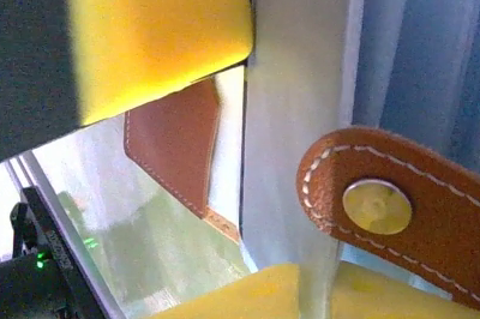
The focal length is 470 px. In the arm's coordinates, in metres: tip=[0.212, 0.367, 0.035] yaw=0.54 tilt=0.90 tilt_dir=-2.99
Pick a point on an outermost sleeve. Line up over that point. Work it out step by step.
Outermost sleeve: pixel (291, 53)
Spot straight below the gripper: (386, 250)
Offset right in the image ~ -0.008 m
Offset up in the image ~ 0.045 m
Image right, in the arm's axes = (cos(yaw), sin(yaw)) = (cos(0.54), sin(0.54)) = (0.858, 0.514)
Image up, in the arm's axes = (-sin(yaw), cos(yaw)) = (-0.514, 0.858)
Move = offset right * image right + offset up * image up = -0.008 * (0.858, 0.514) + 0.045 * (-0.514, 0.858) = (-0.030, 0.034) m
Target = tip + move = (0.212, 0.367) + (-0.030, 0.034) = (0.182, 0.401) m
Distance to move = sqrt((-0.030)**2 + 0.034**2) = 0.045 m
Lined up before moving (within 0.02 m)? 0.045 >= 0.02, so no
